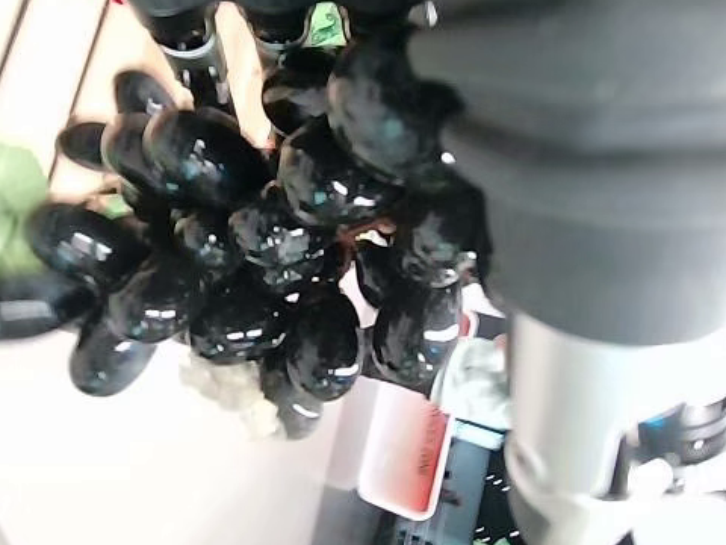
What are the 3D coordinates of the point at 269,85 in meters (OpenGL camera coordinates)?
(-0.022, 0.045, -0.115)

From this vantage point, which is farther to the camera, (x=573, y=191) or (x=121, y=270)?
(x=121, y=270)

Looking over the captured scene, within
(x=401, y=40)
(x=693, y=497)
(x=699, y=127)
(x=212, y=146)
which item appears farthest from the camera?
(x=693, y=497)

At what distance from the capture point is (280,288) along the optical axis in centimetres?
10.3

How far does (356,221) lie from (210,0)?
4.3 cm

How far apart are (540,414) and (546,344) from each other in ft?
0.04

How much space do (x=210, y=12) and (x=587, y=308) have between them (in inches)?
3.67

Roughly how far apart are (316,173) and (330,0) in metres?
0.03

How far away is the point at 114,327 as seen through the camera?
105 mm

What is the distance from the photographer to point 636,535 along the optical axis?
0.28m

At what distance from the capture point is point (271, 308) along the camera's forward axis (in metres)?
0.10

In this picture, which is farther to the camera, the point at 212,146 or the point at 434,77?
the point at 212,146

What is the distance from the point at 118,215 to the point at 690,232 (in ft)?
0.37

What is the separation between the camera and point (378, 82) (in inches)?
2.74

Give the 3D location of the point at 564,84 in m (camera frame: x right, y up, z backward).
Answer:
(0.019, 0.017, -0.046)

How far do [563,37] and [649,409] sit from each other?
0.158 ft

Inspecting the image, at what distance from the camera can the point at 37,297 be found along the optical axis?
0.406ft

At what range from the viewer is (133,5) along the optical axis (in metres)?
0.08

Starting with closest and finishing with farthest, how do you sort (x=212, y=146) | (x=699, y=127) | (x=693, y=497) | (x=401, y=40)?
1. (x=699, y=127)
2. (x=401, y=40)
3. (x=212, y=146)
4. (x=693, y=497)

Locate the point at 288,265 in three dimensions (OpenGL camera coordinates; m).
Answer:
(-0.016, 0.001, -0.098)

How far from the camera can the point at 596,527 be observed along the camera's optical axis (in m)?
0.08

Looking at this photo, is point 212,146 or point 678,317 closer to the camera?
point 678,317

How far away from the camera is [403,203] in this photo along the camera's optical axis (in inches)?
3.42
